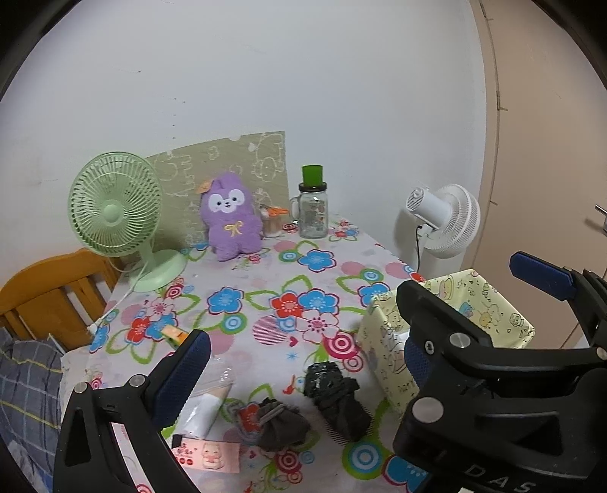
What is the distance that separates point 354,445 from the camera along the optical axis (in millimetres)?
202

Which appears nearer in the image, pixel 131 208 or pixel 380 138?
pixel 131 208

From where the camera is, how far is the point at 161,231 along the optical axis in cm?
57.8

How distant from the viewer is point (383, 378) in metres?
0.246

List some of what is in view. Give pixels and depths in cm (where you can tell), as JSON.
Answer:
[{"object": "green fan", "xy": [116, 212], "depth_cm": 31.3}, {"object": "purple plush", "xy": [230, 218], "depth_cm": 52.6}, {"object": "wooden chair", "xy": [46, 296]}, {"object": "pink card", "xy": [207, 453], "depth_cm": 18.3}]

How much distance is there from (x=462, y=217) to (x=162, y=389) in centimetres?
85.0

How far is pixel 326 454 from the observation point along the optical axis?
0.640 feet

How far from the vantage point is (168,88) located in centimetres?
38.9

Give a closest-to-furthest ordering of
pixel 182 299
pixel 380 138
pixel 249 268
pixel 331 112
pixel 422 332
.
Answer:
pixel 422 332
pixel 182 299
pixel 249 268
pixel 331 112
pixel 380 138

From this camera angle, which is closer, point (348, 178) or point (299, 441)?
point (299, 441)

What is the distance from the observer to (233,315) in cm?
39.2

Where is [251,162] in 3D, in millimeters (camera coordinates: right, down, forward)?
(-152, -284, 591)

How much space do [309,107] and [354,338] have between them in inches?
23.96

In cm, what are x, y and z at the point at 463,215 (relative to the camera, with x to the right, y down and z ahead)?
(53.1, -16.9, 65.0)

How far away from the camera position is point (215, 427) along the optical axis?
222mm

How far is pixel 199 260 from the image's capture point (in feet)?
1.837

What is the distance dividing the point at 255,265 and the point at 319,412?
0.357 m

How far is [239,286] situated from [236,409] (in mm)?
260
